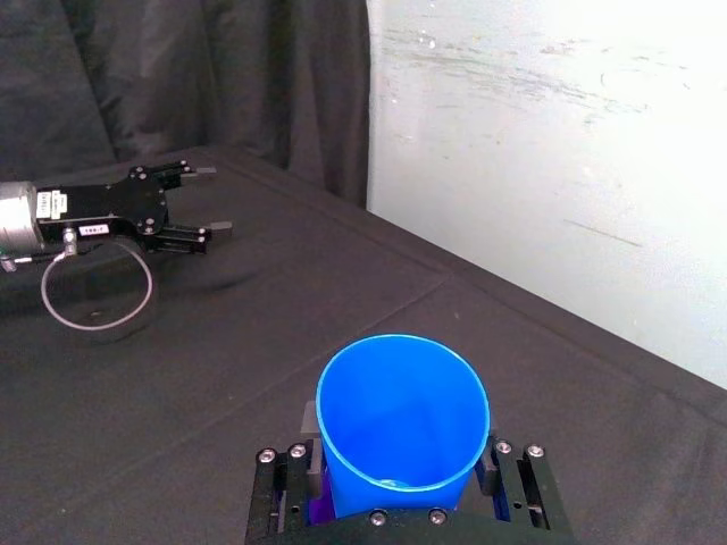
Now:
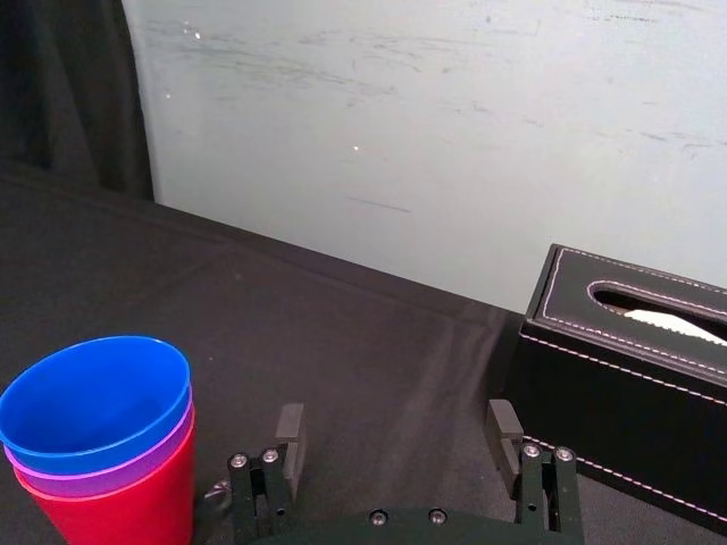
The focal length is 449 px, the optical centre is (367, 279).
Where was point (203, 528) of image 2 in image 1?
out of view
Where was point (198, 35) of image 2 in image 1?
[433, 44]
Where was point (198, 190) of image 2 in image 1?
[407, 191]
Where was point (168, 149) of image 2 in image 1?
[386, 150]
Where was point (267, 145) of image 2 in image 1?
[485, 157]
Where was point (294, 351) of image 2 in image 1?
[515, 419]
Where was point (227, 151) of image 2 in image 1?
[443, 158]
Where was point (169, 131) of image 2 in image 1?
[390, 134]
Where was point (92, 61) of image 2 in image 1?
[335, 71]
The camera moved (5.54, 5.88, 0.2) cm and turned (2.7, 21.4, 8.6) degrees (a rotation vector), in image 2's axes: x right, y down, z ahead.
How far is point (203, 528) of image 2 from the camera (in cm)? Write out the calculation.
Match in image 1: out of view, so can't triangulate
Estimated depth ≈ 22.8 cm
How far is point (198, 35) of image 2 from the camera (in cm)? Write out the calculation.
Match in image 1: (433, 44)
Lens distortion: small
With the camera's turn undone = (433, 44) rotated by (-2.7, -21.4, -8.6) degrees = (229, 69)
Parallax in y = 69 - 35 = 34 px
Pixels from centre = 69 - 279 = -210 px
Depth = (focal length * move down - pixels from centre * move ahead) / parallax = (449 * 5.88 - (-210) * 0.2) / 34 = (2640.12 - (-42)) / 34 = 2682.12 / 34 = 78.9 cm
